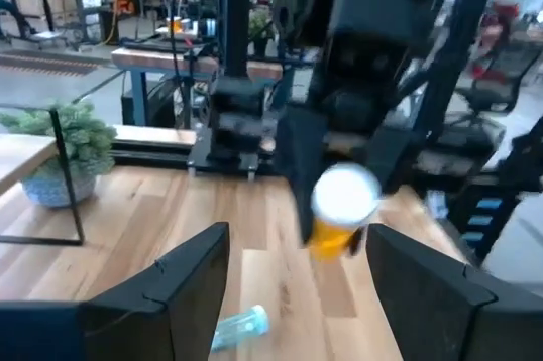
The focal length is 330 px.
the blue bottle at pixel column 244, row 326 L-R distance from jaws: left by 4 cm
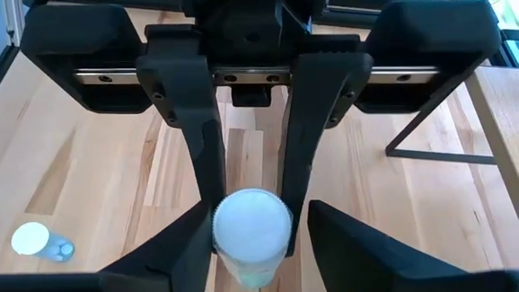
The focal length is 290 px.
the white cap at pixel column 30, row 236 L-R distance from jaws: left by 19 cm
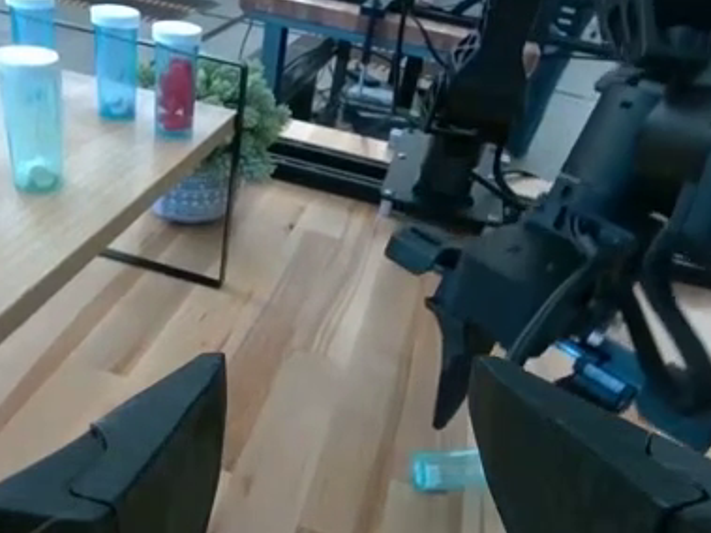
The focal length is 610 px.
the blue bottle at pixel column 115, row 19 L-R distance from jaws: left by 12 cm
